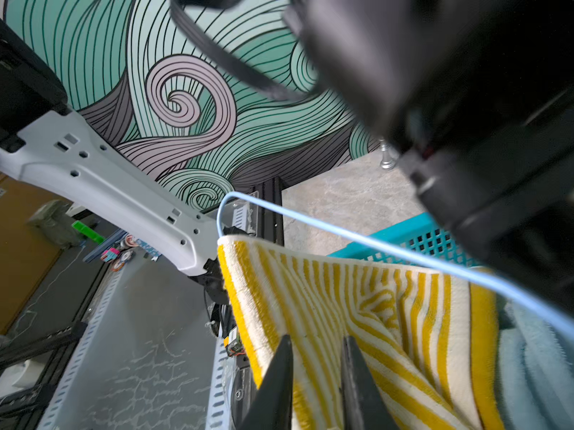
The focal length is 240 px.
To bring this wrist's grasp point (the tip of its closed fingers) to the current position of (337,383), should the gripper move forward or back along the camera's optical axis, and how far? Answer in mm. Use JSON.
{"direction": "back", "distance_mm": 27}

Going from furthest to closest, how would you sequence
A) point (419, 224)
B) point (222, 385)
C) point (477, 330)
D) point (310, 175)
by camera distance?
point (310, 175), point (222, 385), point (419, 224), point (477, 330)

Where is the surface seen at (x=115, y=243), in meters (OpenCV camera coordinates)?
(-0.480, 0.076, 0.744)

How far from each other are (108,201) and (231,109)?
0.33m

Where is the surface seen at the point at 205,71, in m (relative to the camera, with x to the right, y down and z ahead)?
(-0.151, -0.255, 0.476)

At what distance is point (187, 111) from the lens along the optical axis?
1.721ft

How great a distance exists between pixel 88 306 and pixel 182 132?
18.90 inches

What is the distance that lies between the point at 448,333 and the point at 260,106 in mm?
491

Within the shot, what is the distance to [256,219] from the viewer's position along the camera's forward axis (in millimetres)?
572

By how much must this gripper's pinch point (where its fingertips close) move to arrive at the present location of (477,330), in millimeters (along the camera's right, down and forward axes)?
(152, 43, 96)

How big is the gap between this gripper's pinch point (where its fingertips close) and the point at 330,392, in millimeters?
30

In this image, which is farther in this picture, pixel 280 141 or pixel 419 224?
pixel 280 141

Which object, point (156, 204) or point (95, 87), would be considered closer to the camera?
point (156, 204)

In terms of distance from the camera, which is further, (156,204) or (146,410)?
(146,410)

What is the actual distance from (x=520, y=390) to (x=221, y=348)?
1.264 feet

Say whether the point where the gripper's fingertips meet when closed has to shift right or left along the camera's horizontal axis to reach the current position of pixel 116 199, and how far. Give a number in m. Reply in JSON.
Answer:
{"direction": "left", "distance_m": 0.181}

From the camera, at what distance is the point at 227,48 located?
0.45 meters

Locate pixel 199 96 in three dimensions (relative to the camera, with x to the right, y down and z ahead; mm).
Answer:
(-172, -223, 505)

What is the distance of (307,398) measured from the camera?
86 millimetres

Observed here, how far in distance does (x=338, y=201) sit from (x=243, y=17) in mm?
348

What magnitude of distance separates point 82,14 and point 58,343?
0.63 meters

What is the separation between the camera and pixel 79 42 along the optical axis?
44.3cm

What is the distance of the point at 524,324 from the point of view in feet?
0.56

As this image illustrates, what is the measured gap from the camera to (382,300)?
223 mm

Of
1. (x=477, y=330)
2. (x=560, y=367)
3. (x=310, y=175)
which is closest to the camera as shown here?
(x=560, y=367)

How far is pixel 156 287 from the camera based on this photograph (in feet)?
1.93

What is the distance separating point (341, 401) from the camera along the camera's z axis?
6.3 cm
